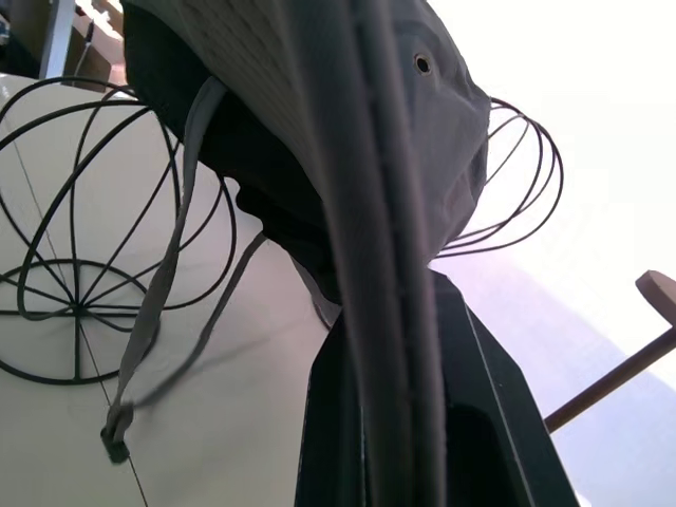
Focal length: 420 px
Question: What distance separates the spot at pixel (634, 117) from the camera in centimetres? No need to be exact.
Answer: 46 cm

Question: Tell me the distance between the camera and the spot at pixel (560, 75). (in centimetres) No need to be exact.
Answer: 50 cm

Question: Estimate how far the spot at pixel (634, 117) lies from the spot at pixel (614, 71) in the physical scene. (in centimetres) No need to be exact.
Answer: 6 cm

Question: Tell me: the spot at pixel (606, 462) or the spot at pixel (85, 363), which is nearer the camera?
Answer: the spot at pixel (85, 363)

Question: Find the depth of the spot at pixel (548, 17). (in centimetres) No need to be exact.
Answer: 51 cm

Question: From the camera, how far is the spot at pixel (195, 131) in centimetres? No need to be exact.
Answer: 13 cm

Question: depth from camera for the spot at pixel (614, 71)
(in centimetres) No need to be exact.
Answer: 47 cm

